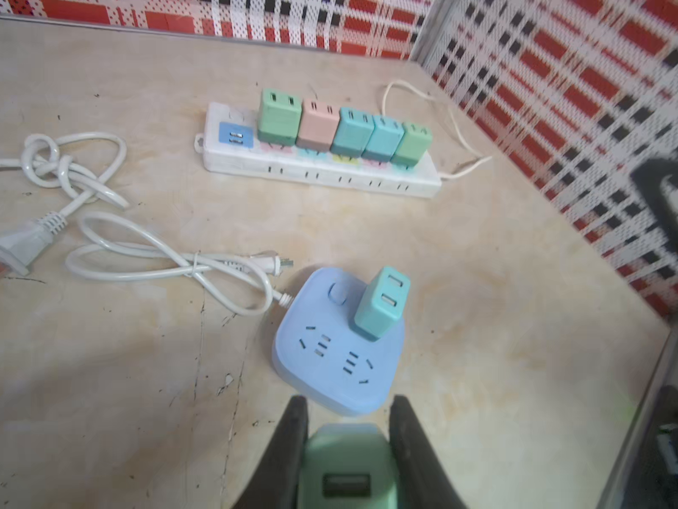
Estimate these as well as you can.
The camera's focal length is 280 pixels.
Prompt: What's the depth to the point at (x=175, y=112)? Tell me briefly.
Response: The point at (x=175, y=112) sits about 0.342 meters away.

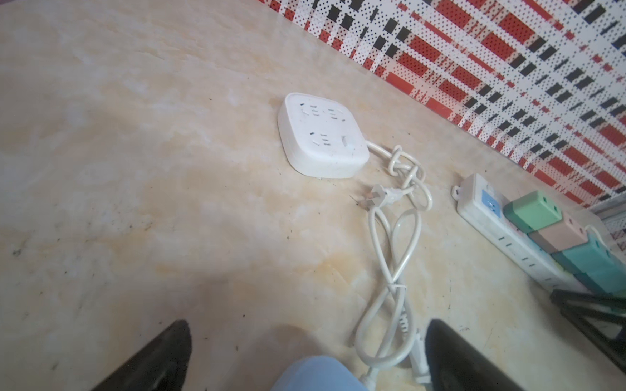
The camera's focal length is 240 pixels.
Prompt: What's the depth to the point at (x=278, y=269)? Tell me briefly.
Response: The point at (x=278, y=269) sits about 0.197 meters away.

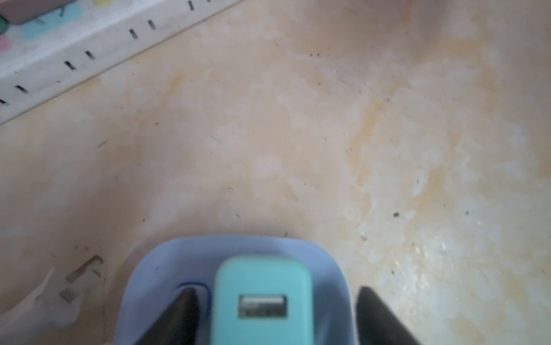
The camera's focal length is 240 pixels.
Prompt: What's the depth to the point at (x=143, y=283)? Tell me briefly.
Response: The point at (x=143, y=283) sits about 0.104 meters away.

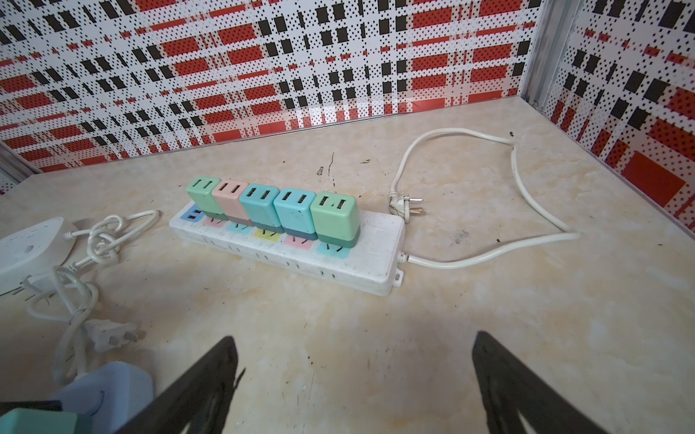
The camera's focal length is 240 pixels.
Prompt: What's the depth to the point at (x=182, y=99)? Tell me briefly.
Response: The point at (x=182, y=99) sits about 0.538 meters away.

